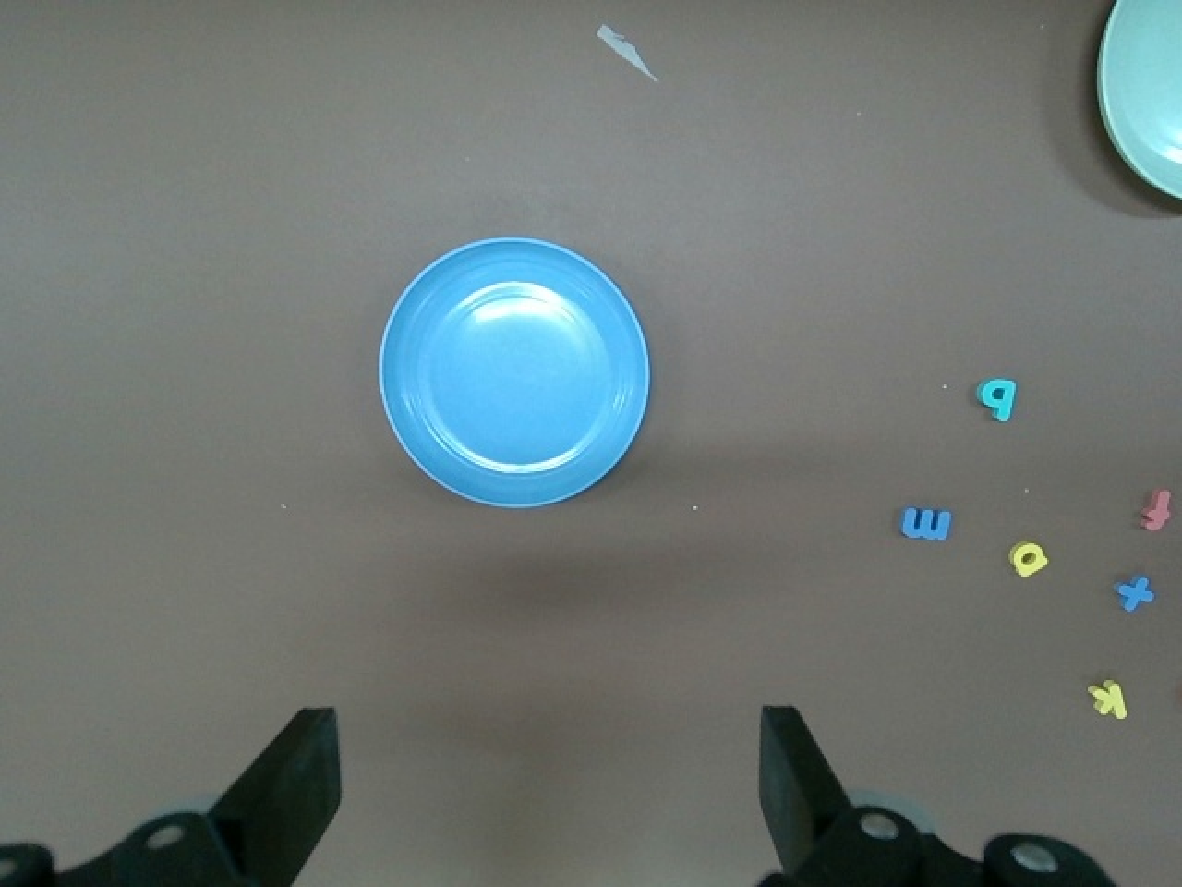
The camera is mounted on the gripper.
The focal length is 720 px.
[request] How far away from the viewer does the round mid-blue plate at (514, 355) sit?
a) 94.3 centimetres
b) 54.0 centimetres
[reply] b) 54.0 centimetres
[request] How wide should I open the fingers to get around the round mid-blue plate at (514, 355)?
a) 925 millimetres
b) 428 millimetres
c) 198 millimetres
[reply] c) 198 millimetres
